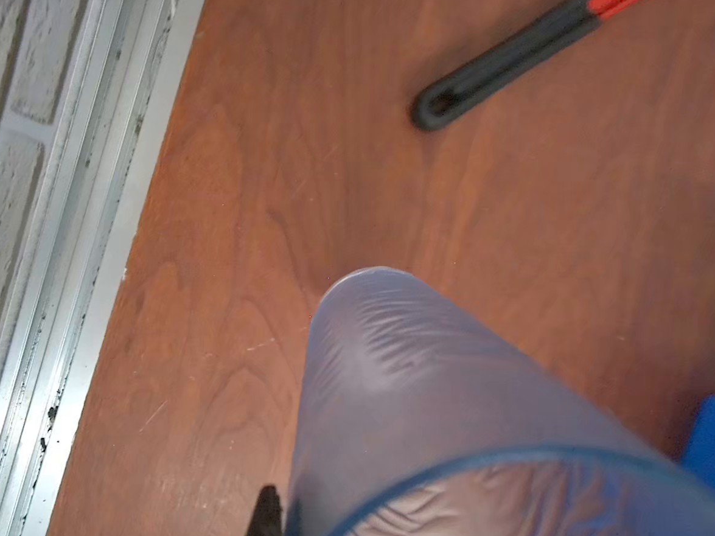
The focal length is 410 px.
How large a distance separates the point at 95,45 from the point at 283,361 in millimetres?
229

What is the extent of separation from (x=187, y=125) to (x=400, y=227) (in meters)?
0.14

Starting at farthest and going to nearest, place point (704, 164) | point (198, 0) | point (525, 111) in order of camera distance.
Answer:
1. point (704, 164)
2. point (525, 111)
3. point (198, 0)

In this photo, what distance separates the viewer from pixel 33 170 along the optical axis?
0.24m

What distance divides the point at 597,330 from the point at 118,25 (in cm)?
34.9

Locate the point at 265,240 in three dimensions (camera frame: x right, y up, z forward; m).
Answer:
(-0.057, 0.015, 0.240)

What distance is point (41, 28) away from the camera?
0.22 metres

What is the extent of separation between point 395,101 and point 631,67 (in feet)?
0.46

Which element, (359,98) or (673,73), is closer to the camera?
(359,98)

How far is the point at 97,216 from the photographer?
0.23 metres

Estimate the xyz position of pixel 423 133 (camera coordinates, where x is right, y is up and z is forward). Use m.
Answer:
(0.036, 0.073, 0.250)

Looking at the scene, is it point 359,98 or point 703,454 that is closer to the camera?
point 359,98

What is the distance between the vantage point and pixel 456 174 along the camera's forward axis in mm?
256

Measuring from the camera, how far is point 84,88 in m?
0.25

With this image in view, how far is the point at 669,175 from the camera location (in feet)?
0.91

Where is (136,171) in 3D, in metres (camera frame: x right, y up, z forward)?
(-0.133, 0.054, 0.227)

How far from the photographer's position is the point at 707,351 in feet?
0.95

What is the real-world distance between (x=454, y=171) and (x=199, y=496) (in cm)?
24.4

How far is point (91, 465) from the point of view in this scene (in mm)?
236

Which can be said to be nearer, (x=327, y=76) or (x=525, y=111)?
(x=327, y=76)

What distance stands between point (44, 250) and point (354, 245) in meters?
0.21

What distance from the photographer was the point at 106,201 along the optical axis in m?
0.23

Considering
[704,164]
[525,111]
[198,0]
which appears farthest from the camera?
[704,164]
